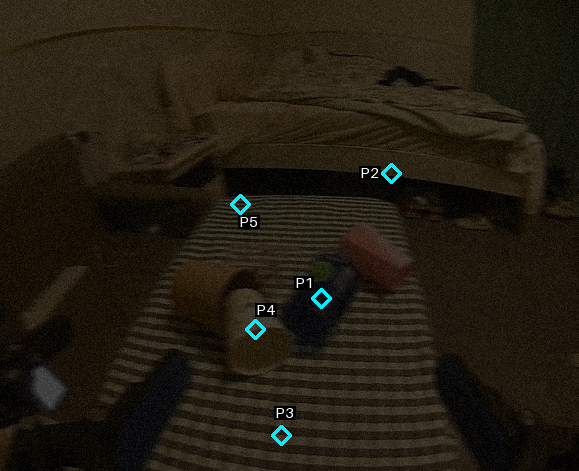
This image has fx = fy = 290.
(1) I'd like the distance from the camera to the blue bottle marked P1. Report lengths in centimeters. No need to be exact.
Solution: 31cm
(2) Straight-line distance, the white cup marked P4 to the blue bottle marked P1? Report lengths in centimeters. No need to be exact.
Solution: 8cm
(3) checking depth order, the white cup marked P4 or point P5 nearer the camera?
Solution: the white cup marked P4
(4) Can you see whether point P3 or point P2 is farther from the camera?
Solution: point P2
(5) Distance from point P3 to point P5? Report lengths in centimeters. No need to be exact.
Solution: 49cm
